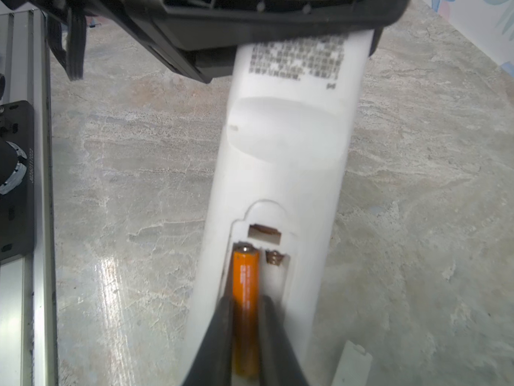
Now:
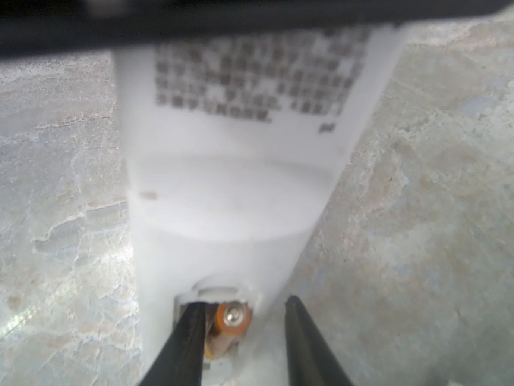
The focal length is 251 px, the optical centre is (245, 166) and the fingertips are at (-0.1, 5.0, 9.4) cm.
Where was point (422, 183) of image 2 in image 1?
[347, 243]
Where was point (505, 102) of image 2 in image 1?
[390, 211]
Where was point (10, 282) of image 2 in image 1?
[110, 256]
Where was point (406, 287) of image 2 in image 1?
[334, 295]
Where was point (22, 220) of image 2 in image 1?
[122, 221]
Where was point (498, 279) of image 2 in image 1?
[378, 297]
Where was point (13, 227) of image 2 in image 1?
[116, 224]
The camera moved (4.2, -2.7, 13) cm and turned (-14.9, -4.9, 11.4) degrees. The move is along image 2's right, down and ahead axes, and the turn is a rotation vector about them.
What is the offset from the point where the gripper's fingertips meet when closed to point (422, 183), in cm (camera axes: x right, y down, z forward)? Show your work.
Same point in image 1: (347, 243)
Lens distortion: small
With the camera's turn undone = (347, 243) rotated by (14.9, 4.9, -11.4) degrees = (376, 154)
Disparity in x = 376 - 422 = -46 px
Pixels from centre = 376 - 245 = 131 px
Depth = (focal length × move right - pixels from centre × move ahead) / disparity = (251 × 4.2 - 131 × 13) / (-46) = (1054.2 - 1703) / (-46) = -648.8 / (-46) = 14.1 cm
Right of the camera = (x - centre x) × depth / focal length = (422 - 245) × 14.1 / 251 = 9.9 cm
Down from the camera = (y - centre y) × depth / focal length = (183 - 166) × 14.1 / 251 = 1.0 cm
From the fingertips = (right, down, depth) - fingertips = (9.9, 1.0, 14.1) - (-0.1, 5.0, 9.4) = (10.0, -4.0, 4.7) cm
Would the fingertips close on that exact spot? no
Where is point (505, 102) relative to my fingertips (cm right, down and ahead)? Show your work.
Same point in image 1: (390, 211)
Lens distortion: small
With the camera's turn undone = (390, 211) rotated by (14.9, 4.9, -11.4) degrees = (420, 113)
Disparity in x = 420 - 505 = -85 px
Pixels from centre = 420 - 245 = 175 px
Depth = (focal length × move right - pixels from centre × move ahead) / disparity = (251 × 4.2 - 175 × 13) / (-85) = (1054.2 - 2275) / (-85) = -1220.8 / (-85) = 14.4 cm
Right of the camera ≈ 15.0 cm
Down from the camera ≈ -3.5 cm
From the fingertips = (right, down, depth) - fingertips = (15.0, -3.5, 14.4) - (-0.1, 5.0, 9.4) = (15.1, -8.5, 5.0) cm
Would the fingertips close on that exact spot? no
